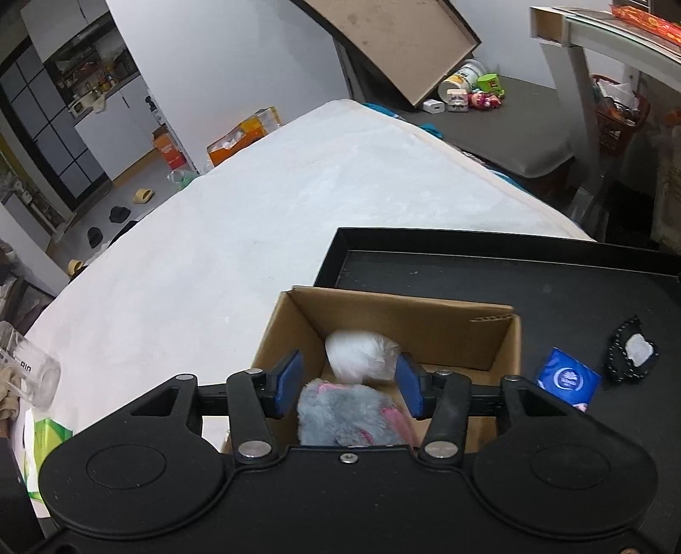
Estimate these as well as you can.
### Pick the nearer of the white bed cover at pixel (238, 230) and the black tray at pixel (489, 272). Answer in a sentence.
Between the white bed cover at pixel (238, 230) and the black tray at pixel (489, 272), the one more in the foreground is the black tray.

### In this picture, how far from the camera is the grey plush at pixel (349, 413)? Answer in a sentence.
Relative to the camera, the grey plush at pixel (349, 413) sits at a depth of 168 mm.

### Could you tell me how far apart the grey plush at pixel (349, 413) and the white bed cover at pixel (238, 230) really are? Answer in a sentence.
The distance separating the grey plush at pixel (349, 413) and the white bed cover at pixel (238, 230) is roughly 326 mm.

### distance from camera to the blue packet at pixel (566, 378)? Answer in a sentence.
The blue packet at pixel (566, 378) appears at a camera distance of 185 mm.

### Tell me how far into the scene the box at pixel (425, 328) sits, measured from the camera. Answer in a sentence.
Along the camera's viewing axis, the box at pixel (425, 328) is 189 mm out.

